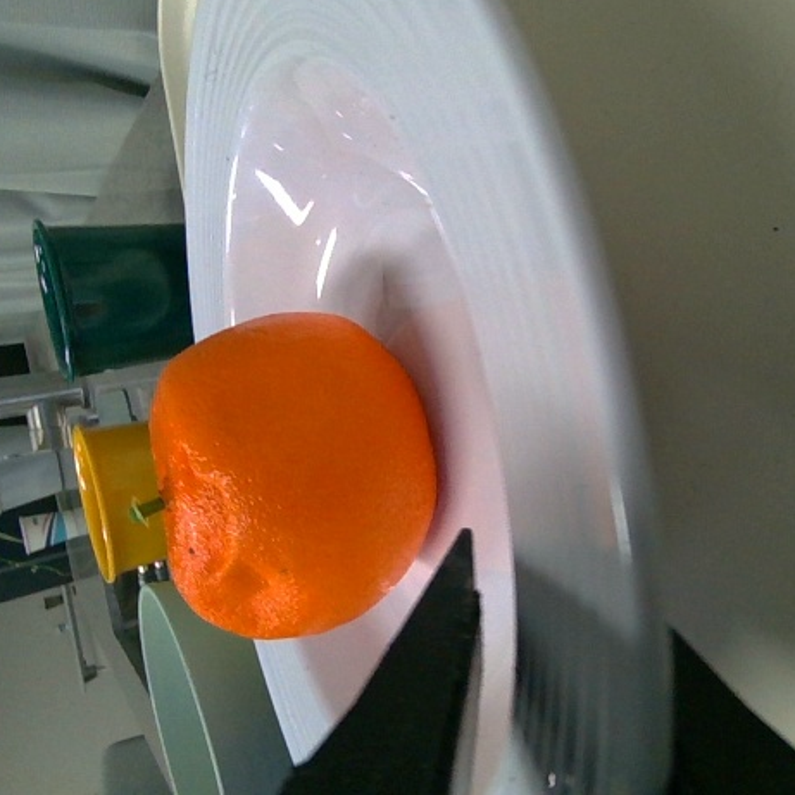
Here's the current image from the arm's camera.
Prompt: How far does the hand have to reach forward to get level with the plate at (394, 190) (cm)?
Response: approximately 7.4 centimeters

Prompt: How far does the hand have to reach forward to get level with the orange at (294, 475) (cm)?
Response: approximately 3.0 centimeters

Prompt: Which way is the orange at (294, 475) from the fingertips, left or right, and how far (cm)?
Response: 3.7 centimeters to the left

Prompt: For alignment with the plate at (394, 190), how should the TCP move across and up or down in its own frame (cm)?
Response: 1.9 centimeters to the left / 3.3 centimeters up

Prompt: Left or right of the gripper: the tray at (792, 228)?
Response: right

